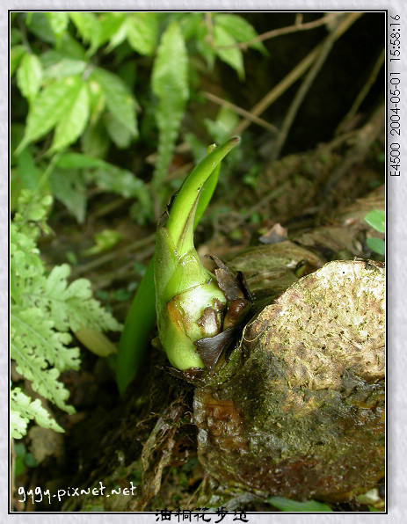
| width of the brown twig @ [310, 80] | 0.2 inches |
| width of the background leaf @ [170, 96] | 0.8 inches |
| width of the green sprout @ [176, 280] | 1.1 inches |
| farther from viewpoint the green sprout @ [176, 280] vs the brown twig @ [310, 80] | the brown twig |
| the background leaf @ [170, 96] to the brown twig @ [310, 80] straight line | 4.2 inches |
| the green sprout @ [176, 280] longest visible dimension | 3.8 inches |
